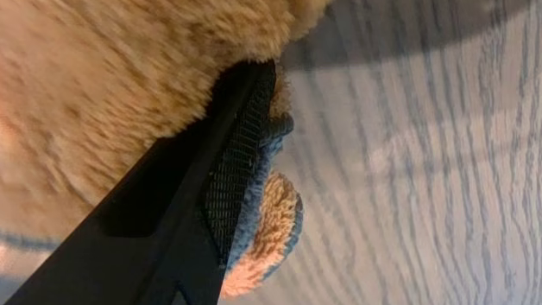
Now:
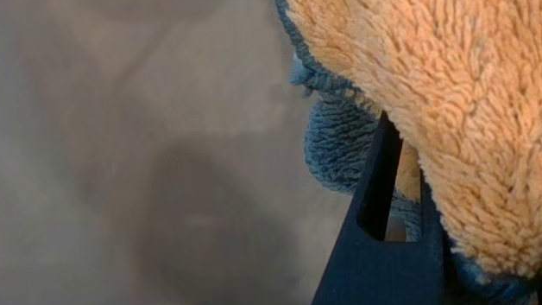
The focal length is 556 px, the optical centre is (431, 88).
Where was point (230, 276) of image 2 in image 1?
out of view
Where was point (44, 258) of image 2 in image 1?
out of view
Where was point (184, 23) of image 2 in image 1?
out of view
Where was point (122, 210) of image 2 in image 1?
out of view
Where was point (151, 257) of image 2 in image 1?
out of view
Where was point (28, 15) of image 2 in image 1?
out of view
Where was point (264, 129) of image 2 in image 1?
out of view
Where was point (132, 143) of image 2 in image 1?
out of view
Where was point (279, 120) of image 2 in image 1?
out of view
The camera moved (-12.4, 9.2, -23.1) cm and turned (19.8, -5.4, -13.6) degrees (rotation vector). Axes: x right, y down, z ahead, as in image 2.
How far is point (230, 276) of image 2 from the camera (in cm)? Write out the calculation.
Match in image 1: out of view, so can't triangulate
Depth by eye ≈ 44.5 cm
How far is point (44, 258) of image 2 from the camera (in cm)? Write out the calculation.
Match in image 1: out of view, so can't triangulate
Depth by eye ≈ 42.0 cm
